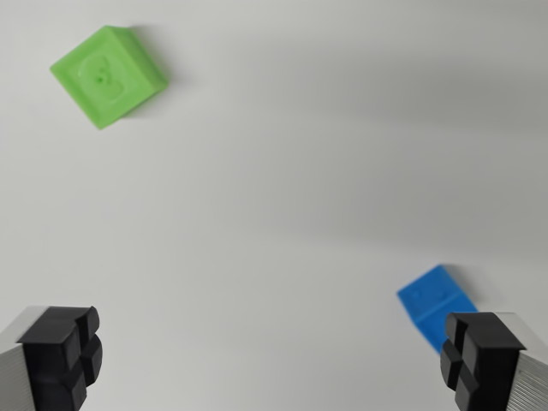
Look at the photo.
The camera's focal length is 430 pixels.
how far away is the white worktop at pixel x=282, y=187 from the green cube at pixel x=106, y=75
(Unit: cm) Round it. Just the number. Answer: 17
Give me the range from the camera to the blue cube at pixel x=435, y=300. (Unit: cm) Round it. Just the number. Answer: 40
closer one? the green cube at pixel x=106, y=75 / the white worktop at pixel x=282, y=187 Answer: green cube
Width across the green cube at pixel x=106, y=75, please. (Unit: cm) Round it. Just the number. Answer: 7
